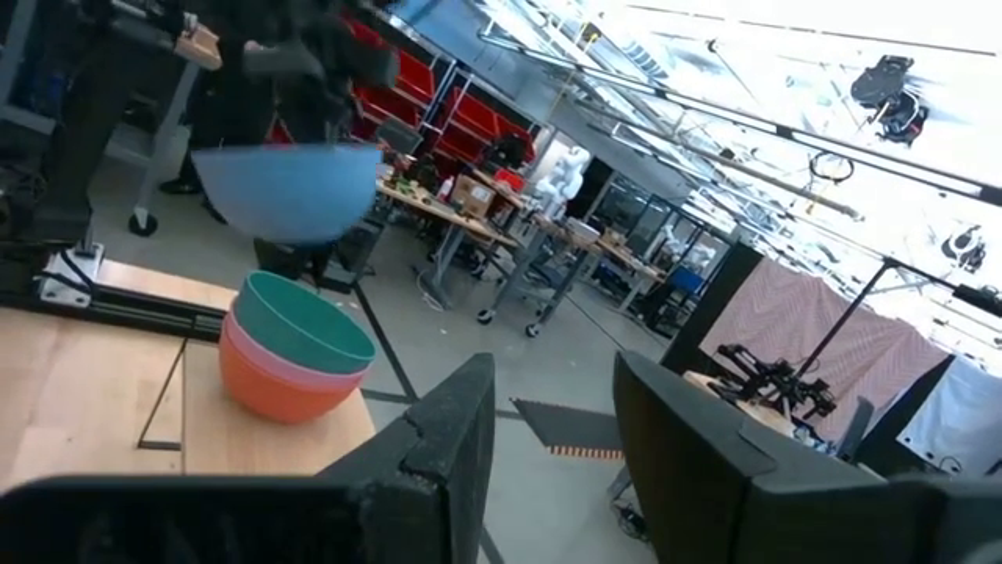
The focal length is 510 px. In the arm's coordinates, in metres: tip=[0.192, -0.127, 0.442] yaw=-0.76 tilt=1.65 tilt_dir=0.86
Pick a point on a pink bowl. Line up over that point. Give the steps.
Pink bowl: pixel (279, 365)
Going straight down, the gripper lands: below the image
Offset right in the image ≈ -0.110 m
Offset up in the image ≈ 0.309 m
Image right, in the arm's axes = (cos(yaw), sin(yaw)) = (cos(-0.76), sin(-0.76)) = (0.725, -0.689)
Image up, in the arm's axes = (-sin(yaw), cos(yaw)) = (0.689, 0.725)
Move = offset right × image right + offset up × image up = -0.110 × (0.725, -0.689) + 0.309 × (0.689, 0.725) = (0.133, 0.300) m
New position = tip + move = (0.192, -0.127) + (0.133, 0.300) = (0.325, 0.173) m
Length of the move = √(0.133² + 0.300²) = 0.328 m
Lined up before moving (within 0.02 m)? 0.328 ≥ 0.02, so no
